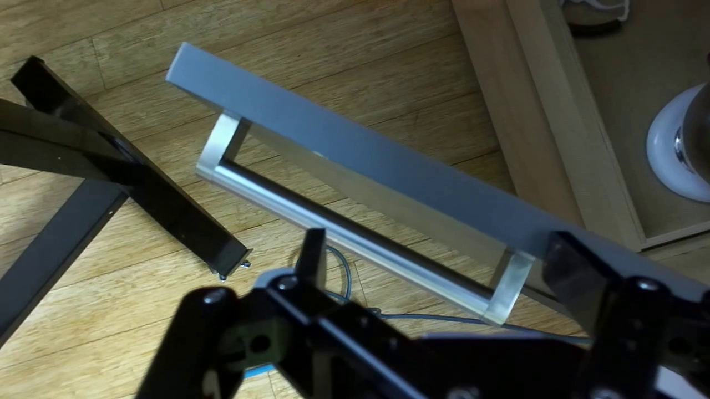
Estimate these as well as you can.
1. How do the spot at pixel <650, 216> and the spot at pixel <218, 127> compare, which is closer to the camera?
The spot at pixel <218, 127> is closer.
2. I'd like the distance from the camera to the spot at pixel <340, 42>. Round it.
Its depth is about 91cm.
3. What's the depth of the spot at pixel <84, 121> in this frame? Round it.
Approximately 84cm.
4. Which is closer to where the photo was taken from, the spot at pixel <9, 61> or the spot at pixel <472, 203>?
Should be the spot at pixel <472, 203>.
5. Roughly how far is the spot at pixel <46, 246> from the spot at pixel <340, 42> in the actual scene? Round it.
76cm
